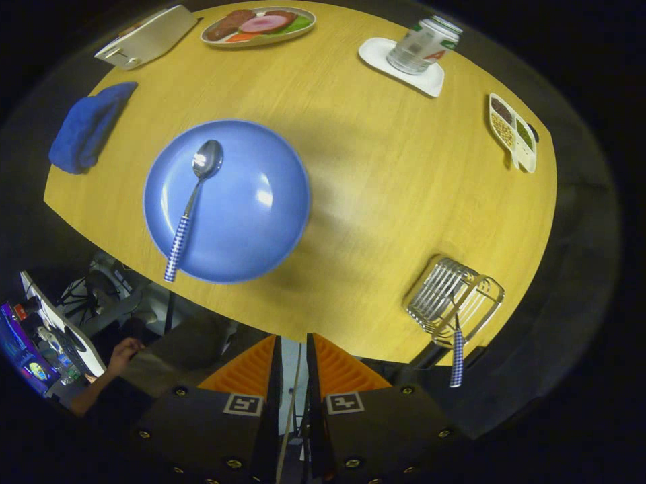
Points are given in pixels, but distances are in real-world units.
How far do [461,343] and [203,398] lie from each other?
0.258m

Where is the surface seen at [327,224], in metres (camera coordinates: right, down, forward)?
(0.005, -0.023, 0.261)

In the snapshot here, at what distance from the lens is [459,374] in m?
0.177

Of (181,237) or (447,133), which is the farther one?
(447,133)

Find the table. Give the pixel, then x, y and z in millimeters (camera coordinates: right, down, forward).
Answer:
(385, 202), at (79, -57, 262)

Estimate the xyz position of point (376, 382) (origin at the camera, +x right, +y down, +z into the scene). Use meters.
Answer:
(0.027, 0.074, 0.081)

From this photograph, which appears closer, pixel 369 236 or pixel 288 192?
pixel 288 192

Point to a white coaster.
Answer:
[428,83]

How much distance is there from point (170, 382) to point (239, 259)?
279 mm

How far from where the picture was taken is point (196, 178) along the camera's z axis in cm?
22.0

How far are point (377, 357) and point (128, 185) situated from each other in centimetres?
50.0

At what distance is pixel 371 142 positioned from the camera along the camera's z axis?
0.244m

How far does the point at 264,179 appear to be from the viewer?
0.766 ft

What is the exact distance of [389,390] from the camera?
0.067 meters

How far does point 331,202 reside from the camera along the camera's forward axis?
256mm

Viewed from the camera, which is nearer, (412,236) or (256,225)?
(256,225)

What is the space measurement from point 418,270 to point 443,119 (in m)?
0.261

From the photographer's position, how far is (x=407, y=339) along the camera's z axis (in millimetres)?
317

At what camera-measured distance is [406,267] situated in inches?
11.20

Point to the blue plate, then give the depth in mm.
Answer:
(244, 222), 241 mm
